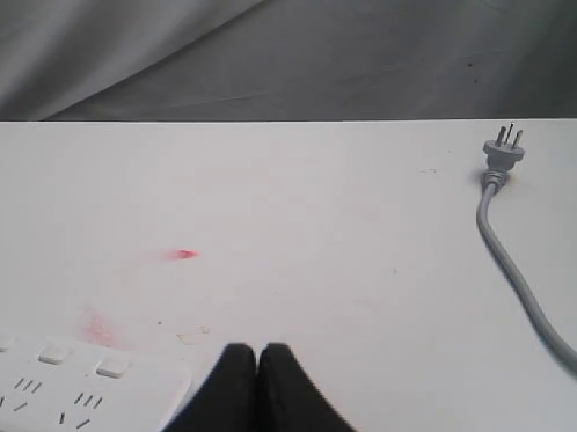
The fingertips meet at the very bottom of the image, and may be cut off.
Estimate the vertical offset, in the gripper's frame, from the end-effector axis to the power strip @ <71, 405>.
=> Move 113 millimeters down.
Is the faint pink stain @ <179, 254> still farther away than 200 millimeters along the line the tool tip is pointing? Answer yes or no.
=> yes
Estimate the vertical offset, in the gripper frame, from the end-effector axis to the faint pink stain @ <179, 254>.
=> Move 94 millimeters down.
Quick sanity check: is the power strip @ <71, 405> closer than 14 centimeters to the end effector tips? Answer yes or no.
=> no
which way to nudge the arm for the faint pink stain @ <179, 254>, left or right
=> Left, no doubt.
